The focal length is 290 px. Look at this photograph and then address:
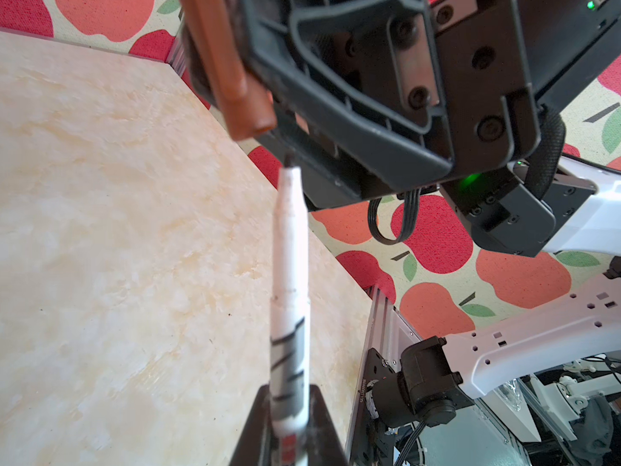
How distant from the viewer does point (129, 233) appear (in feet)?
1.081

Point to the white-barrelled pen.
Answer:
(290, 268)

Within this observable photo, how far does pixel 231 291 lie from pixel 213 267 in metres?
0.041

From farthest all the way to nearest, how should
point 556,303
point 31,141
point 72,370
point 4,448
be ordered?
point 556,303 → point 31,141 → point 72,370 → point 4,448

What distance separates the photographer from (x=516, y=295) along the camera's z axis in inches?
26.21

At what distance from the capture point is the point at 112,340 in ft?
0.834

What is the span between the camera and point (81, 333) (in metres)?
0.239

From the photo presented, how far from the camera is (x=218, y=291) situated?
377 mm

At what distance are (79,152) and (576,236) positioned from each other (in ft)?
1.705

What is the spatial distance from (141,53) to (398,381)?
79.7 cm

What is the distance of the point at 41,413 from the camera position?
0.640ft

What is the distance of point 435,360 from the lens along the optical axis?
1.344ft

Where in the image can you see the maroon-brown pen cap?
(228, 70)

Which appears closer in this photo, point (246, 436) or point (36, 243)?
point (246, 436)

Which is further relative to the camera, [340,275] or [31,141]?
[340,275]

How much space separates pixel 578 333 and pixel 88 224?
1.795ft

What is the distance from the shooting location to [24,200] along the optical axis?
0.266m

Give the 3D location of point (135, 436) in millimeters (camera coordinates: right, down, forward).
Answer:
(-148, 160, 227)

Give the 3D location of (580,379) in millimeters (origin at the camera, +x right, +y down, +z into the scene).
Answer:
(956, 489, 1094)
